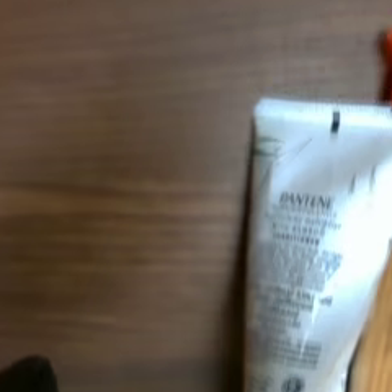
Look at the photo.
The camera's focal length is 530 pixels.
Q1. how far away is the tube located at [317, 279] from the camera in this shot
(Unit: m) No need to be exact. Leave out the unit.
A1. 0.18

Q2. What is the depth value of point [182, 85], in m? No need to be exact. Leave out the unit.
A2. 0.22

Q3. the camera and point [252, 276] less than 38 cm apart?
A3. yes

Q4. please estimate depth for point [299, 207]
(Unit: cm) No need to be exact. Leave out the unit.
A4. 19

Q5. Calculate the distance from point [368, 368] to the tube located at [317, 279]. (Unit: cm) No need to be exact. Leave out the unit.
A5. 5

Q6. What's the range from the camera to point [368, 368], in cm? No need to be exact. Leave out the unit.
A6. 20

